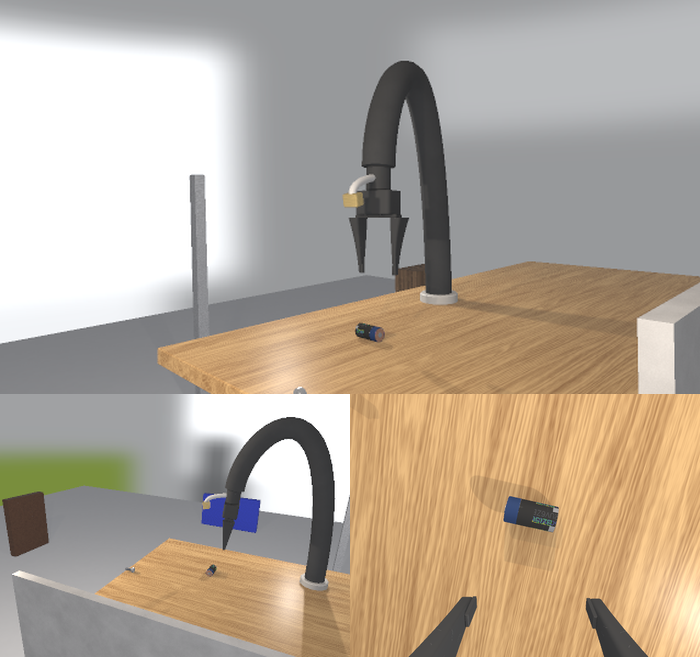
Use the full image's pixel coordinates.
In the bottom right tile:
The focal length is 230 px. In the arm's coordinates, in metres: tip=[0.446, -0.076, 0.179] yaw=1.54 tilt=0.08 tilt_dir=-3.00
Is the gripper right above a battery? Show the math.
Battery: at (531, 514)
Where the gripper would land: (534, 547)
Offset right in the image ≈ -0.003 m
Offset up in the image ≈ 0.039 m
Image right, in the arm's axes = (cos(yaw), sin(yaw)) = (cos(1.54), sin(1.54)) = (0.031, 1.000)
Image up, in the arm's axes = (-sin(yaw), cos(yaw)) = (-1.000, 0.031)
Move = offset right * image right + offset up * image up = -0.003 * (0.031, 1.000) + 0.039 * (-1.000, 0.031) = (-0.039, -0.002) m
New position = tip + move = (0.446, -0.076) + (-0.039, -0.002) = (0.407, -0.078) m
Distance to move = sqrt((-0.039)^2 + (-0.002)^2) = 0.039 m
Lined up (within 0.02 m)? 0.039 >= 0.02, so no
